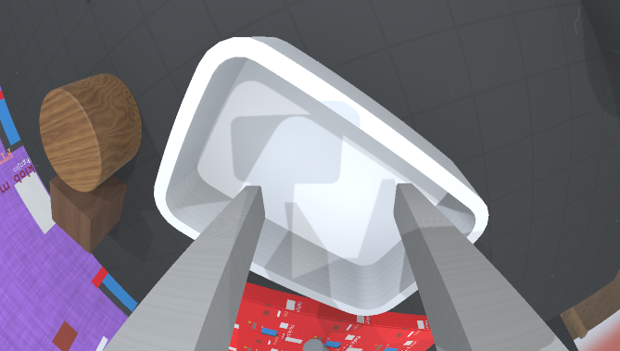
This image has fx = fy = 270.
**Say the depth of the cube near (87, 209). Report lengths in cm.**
approximately 12cm

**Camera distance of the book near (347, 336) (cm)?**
approximately 18cm

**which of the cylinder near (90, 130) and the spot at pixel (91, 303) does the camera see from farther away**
the spot at pixel (91, 303)

